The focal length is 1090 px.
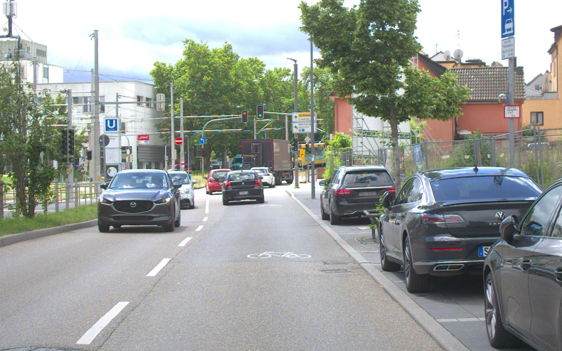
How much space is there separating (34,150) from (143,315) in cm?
1601

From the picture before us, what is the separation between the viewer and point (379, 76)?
66.9 feet

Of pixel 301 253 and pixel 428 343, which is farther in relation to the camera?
pixel 301 253

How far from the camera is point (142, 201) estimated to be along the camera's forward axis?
2571 cm

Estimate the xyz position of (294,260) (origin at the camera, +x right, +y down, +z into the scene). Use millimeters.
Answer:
(225, 1370, 17642)

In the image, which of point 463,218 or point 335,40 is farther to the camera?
point 335,40

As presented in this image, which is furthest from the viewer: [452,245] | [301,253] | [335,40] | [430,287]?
[335,40]

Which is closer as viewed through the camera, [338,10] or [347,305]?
[347,305]

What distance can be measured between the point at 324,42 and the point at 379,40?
41.3 inches

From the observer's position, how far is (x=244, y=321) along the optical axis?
10.7 metres

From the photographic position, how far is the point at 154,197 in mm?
26015

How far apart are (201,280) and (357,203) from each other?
12.1 m

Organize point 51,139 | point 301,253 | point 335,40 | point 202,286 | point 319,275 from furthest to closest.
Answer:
point 51,139
point 335,40
point 301,253
point 319,275
point 202,286

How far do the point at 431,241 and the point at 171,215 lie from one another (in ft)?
48.0

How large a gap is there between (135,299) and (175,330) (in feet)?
8.08

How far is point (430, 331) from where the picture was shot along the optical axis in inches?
400

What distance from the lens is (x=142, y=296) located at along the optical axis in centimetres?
1288

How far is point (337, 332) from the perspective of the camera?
10.1 meters

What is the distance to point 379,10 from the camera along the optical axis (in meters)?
20.0

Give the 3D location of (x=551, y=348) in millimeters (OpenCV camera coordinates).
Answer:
(1714, 1090, 6942)

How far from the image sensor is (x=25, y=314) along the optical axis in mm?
11041

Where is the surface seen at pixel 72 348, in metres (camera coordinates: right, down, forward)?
(-1.75, 1.44, 9.15)

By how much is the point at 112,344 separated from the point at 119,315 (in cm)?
180
